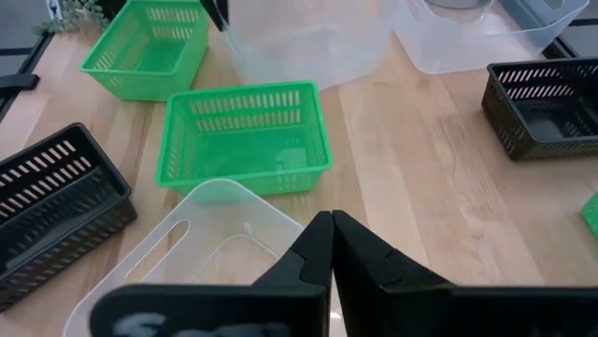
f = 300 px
Would the gripper's fingertips be short of the black basket near (65, 190) after a 8 cm push forward? Write 1 for yes and 0 for no.
=> 1
Avoiding the green basket near (142, 61): gripper up or down in frame?
=> down
Which side of the frame should the black basket near (65, 190) be slid toward to align with the gripper?
=> right
For moving the green basket near (142, 61) to the black basket near (65, 190), state the direction in the image: up or down.
=> down
Quick check: does the green basket near (142, 61) need to move right to match the stationary gripper's horizontal position? Write 1 for yes and 0 for no.
=> 1
Would advancing the gripper 70 cm along its pointing direction carry the fingertips beyond the point level with the green basket near (142, 61)? Write 1 for yes and 0 for no.
=> 1
